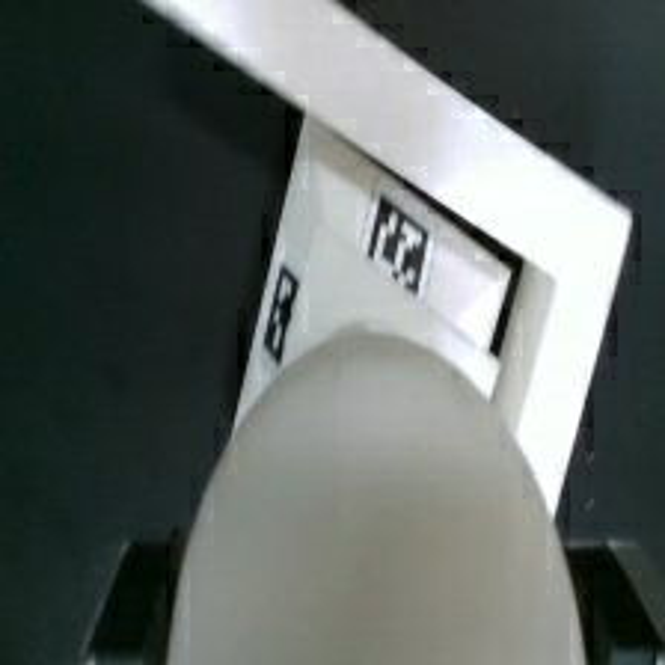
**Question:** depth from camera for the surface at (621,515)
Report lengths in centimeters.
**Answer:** Approximately 20.7 centimeters

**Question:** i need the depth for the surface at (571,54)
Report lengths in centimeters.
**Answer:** Approximately 18.5 centimeters

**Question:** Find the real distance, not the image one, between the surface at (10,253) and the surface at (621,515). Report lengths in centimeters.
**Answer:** Approximately 27.0 centimeters

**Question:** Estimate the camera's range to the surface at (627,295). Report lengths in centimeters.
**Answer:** Approximately 19.6 centimeters

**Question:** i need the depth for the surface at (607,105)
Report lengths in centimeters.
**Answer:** Approximately 18.8 centimeters

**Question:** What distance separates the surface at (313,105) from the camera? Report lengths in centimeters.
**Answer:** Approximately 15.9 centimeters

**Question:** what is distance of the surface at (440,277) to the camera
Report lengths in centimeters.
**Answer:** Approximately 17.6 centimeters

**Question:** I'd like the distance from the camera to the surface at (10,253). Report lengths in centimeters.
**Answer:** Approximately 19.6 centimeters

